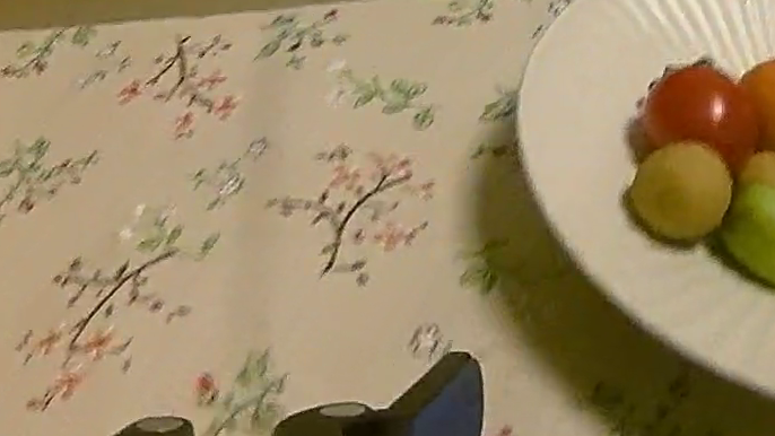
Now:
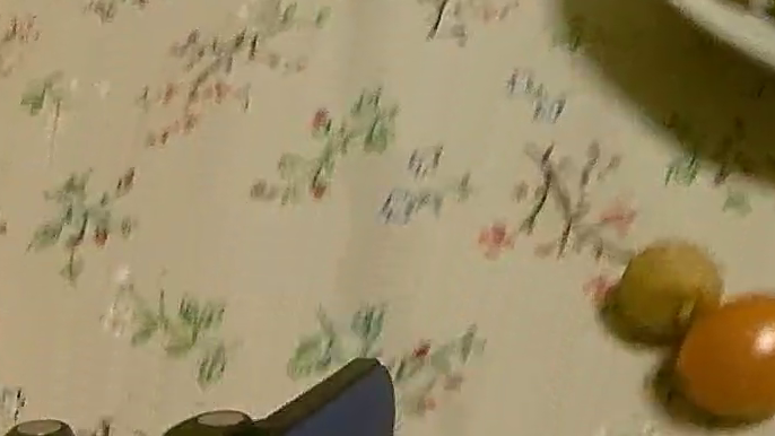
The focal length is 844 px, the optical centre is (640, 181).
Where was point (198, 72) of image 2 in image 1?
[79, 314]
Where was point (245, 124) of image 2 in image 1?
[127, 389]
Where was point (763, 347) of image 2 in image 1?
out of view
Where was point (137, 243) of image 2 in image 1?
out of view
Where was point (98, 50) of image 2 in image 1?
out of view
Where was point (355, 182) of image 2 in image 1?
out of view
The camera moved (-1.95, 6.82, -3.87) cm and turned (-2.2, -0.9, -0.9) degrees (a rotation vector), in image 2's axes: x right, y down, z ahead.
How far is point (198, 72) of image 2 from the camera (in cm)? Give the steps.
In image 1: (79, 314)
Lens distortion: too large to triangulate
Depth by eye ≈ 26.2 cm
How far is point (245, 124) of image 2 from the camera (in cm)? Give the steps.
In image 1: (127, 389)
Lens distortion: too large to triangulate
Depth by eye ≈ 24.9 cm
